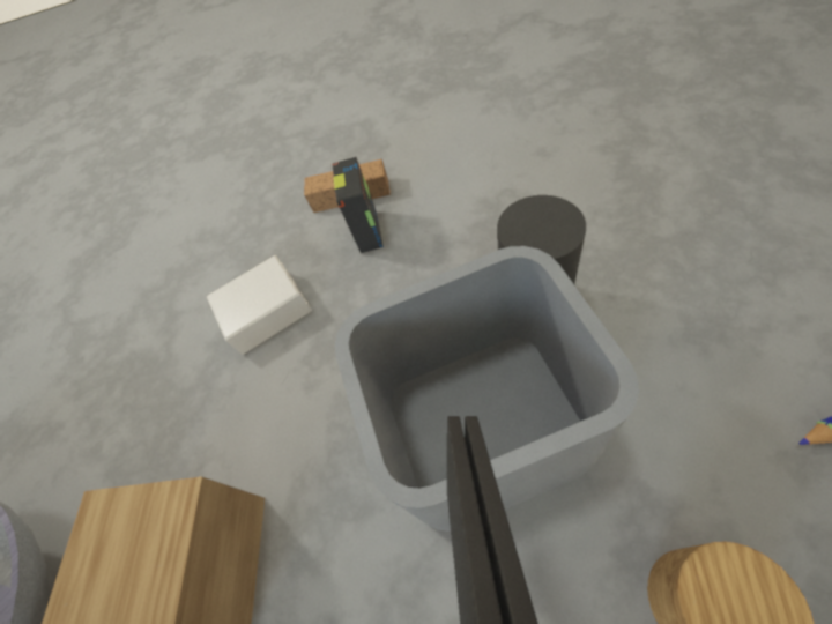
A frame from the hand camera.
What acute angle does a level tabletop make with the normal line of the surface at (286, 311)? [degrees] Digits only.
1
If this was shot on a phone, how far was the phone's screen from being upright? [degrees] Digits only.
57
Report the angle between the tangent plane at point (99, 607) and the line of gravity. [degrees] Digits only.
90
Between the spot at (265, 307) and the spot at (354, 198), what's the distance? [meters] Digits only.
0.09
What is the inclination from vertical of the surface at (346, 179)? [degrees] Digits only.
90
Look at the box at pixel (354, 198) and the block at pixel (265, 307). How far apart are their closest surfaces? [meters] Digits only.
0.05
